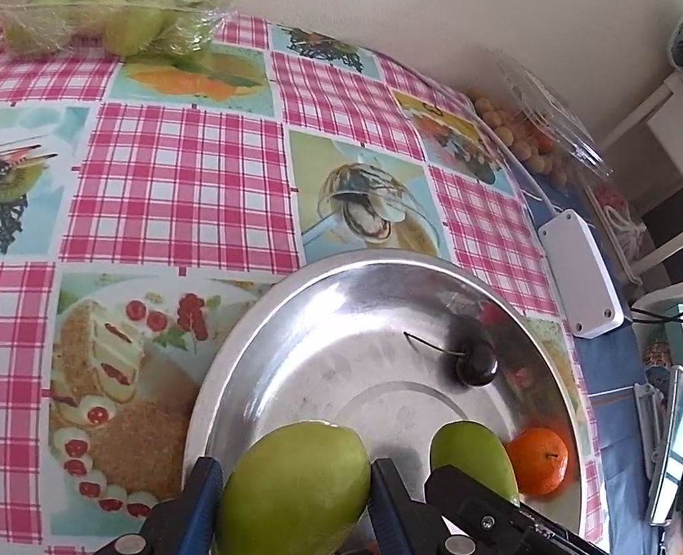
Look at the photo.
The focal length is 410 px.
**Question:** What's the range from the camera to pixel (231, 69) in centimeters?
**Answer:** About 29.0 cm.

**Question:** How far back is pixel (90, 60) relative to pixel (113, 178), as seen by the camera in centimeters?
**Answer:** About 3.9 cm.

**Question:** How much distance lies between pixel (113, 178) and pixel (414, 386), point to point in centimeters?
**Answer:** About 20.0 cm.

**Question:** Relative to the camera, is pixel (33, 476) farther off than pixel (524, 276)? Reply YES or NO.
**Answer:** NO.

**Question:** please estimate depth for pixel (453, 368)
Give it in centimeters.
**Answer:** About 23.2 cm.

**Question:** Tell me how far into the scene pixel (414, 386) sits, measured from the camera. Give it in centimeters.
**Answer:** About 21.3 cm.

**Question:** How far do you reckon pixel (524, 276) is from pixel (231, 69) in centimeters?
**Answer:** About 29.1 cm.

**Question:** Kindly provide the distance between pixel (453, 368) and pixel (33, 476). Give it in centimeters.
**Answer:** About 22.4 cm.

